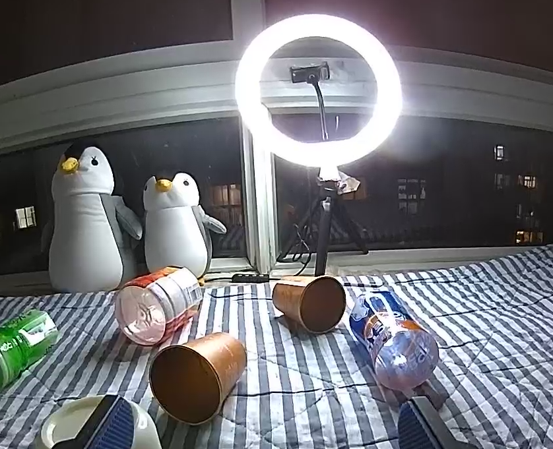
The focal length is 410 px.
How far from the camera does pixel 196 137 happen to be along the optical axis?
81.2cm

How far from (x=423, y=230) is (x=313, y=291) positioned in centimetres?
46.4

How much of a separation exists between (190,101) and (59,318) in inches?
17.89

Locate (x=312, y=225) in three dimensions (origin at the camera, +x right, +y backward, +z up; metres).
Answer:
(0.068, -0.773, -0.002)

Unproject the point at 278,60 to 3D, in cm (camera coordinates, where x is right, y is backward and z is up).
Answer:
(0.5, -72.0, 31.0)

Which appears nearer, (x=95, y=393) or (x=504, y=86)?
(x=95, y=393)

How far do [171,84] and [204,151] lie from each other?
158mm

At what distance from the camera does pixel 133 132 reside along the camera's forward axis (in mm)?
800

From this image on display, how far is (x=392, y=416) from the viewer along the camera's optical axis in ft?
1.05

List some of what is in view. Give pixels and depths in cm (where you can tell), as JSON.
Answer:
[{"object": "green bottle", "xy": [12, 346], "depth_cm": 38.6}, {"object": "pink-capped bottle", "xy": [157, 306], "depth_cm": 47.0}, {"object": "ring light", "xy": [319, 92]}]

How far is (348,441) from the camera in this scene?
29.3cm

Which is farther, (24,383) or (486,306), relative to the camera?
(486,306)

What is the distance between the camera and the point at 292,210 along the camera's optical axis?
0.82 m

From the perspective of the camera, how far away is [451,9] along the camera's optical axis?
2.484ft

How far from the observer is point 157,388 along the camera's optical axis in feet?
1.11

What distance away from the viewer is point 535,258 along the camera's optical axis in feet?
2.22

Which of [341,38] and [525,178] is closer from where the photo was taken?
[341,38]

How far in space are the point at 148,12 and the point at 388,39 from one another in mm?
489
